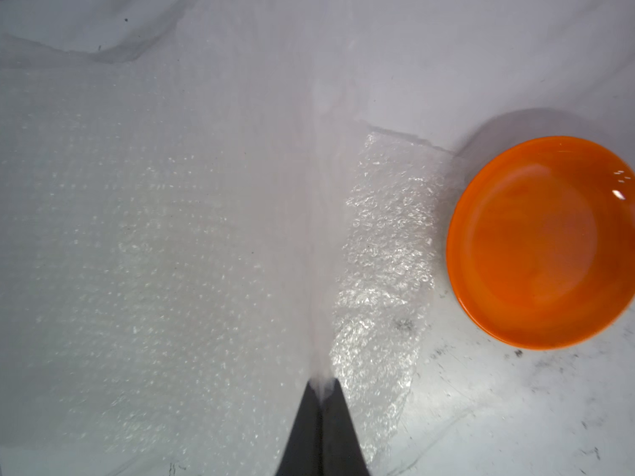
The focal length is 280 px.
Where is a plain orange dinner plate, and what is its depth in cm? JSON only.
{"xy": [550, 243], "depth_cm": 22.6}
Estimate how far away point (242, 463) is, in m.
0.261
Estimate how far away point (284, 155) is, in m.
0.240
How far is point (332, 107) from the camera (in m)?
0.235
